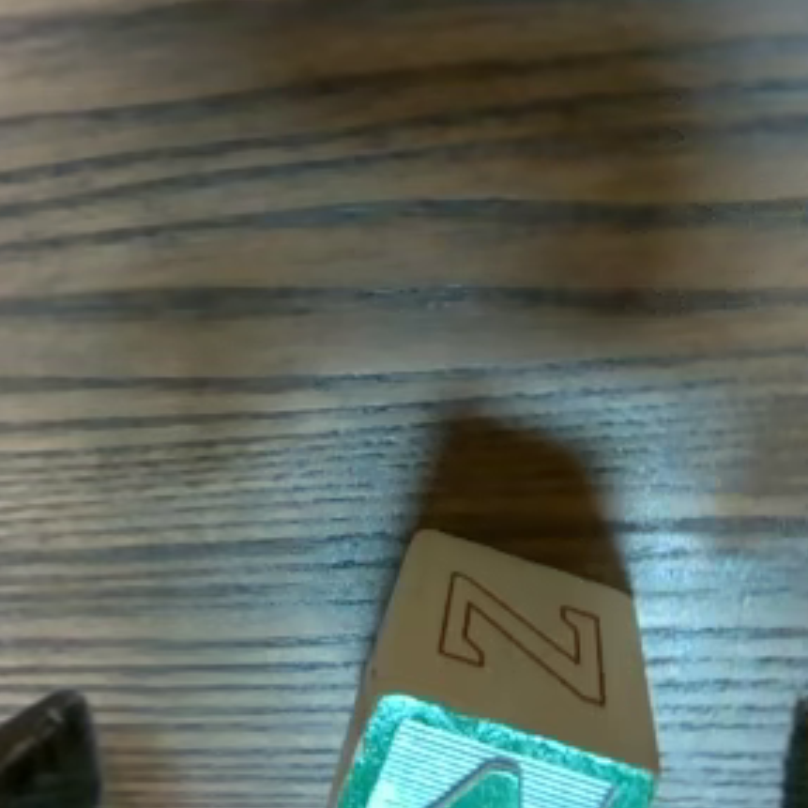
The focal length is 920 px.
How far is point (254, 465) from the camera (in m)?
0.115
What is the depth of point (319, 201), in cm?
10.0
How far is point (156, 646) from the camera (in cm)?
12.8
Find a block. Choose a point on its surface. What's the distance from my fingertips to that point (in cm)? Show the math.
Where the fingertips would meet: pixel (435, 746), depth ≈ 9.5 cm
Block: pixel (496, 764), depth ≈ 9.2 cm
Forward = object depth - fingertip depth = 9.2 - 9.5 = -0.3 cm
Right of the fingertips ≈ 0.6 cm
Down from the fingertips ≈ 0.1 cm
Total distance = sqrt(forward^2 + right^2 + down^2) = sqrt((-0.3)^2 + 0.6^2 + 0.1^2) = 0.7 cm
